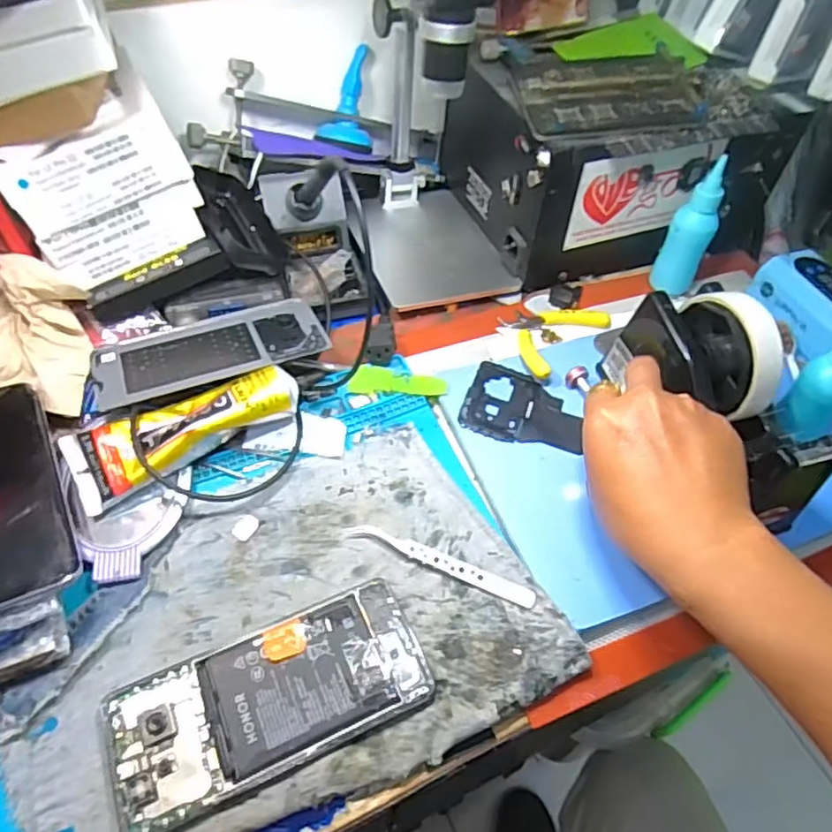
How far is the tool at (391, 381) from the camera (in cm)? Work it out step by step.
Opposite edges: (346, 383), (448, 387)
True span across the view ≈ 7.4 cm
Apparent span = √((448 − 346)² + (387 − 383)²) = 102 px
Focal length ≈ 630 px
Depth = focal length × true span ÷ apparent span = 630 × 7.4 ÷ 102 = 45.7 cm
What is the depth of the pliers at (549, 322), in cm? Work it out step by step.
Opposite edges: (499, 323), (611, 323)
True span across the view ≈ 8.9 cm
Apparent span = 611 − 499 = 112 px
Depth = focal length × true span ÷ apparent span = 630 × 8.9 ÷ 112 = 50.1 cm
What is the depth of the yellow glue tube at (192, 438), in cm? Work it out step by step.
Opposite edges: (74, 483), (290, 376)
True span across the view ≈ 15.6 cm
Apparent span = √((290 − 74)² + (483 − 376)²) = 241 px
Depth = focal length × true span ÷ apparent span = 630 × 15.6 ÷ 241 = 40.8 cm
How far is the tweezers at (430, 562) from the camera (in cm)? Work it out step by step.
Opposite edges: (351, 527), (536, 604)
True span across the view ≈ 12.2 cm
Apparent span = √((536 − 351)² + (604 − 527)²) = 200 px
Depth = focal length × true span ÷ apparent span = 630 × 12.2 ÷ 200 = 38.4 cm
